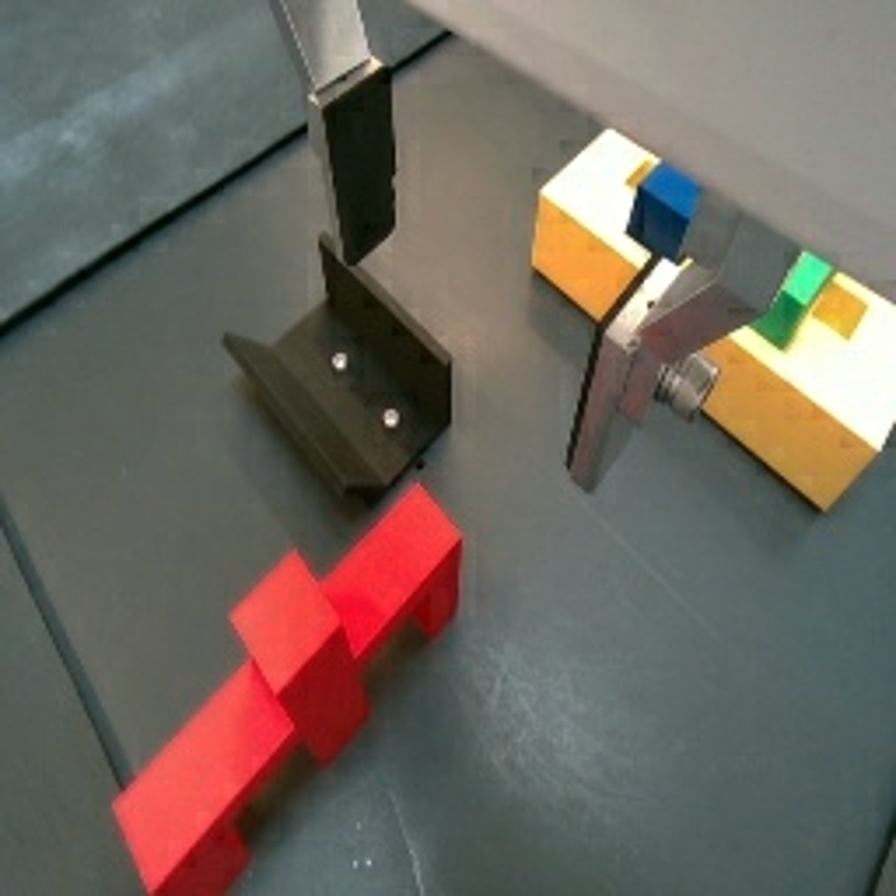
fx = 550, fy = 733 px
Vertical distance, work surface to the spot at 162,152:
3.0 centimetres.
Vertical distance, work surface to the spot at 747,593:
0.0 centimetres.
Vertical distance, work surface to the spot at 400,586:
6.7 centimetres.
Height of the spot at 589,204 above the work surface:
5.3 centimetres.
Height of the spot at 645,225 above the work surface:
6.2 centimetres.
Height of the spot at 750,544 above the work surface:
0.0 centimetres.
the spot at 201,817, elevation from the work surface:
6.7 centimetres.
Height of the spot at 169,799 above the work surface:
6.7 centimetres.
